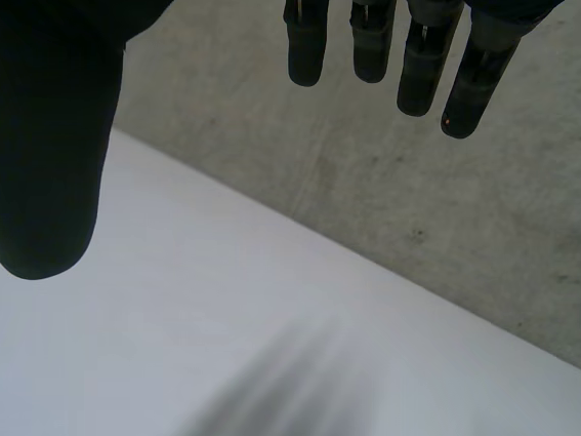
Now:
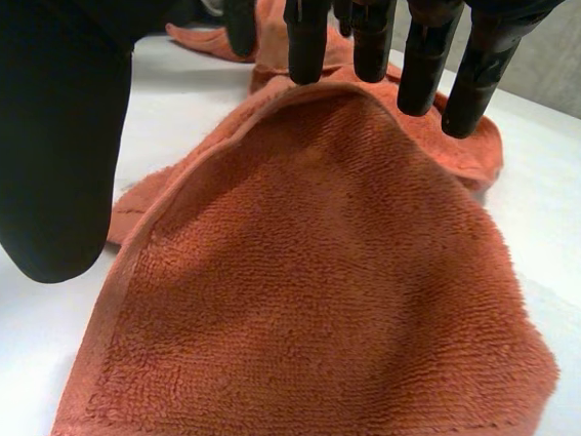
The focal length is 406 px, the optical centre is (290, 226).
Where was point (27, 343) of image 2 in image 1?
out of view
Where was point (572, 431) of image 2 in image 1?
out of view
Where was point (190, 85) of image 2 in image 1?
out of view
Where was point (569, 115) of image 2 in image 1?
[314, 232]
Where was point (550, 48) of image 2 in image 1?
[295, 172]
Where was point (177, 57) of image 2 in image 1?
out of view
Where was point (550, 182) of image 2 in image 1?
[216, 330]
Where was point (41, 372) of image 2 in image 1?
out of view
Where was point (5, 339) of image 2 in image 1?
out of view
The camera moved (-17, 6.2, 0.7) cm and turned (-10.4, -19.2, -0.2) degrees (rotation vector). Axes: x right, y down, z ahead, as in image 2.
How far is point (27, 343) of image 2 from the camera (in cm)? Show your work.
Same point in image 1: out of view, so can't triangulate
Estimated depth ≈ 16.9 cm
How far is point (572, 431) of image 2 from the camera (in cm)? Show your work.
Same point in image 1: out of view, so can't triangulate
Estimated depth ≈ 15.7 cm
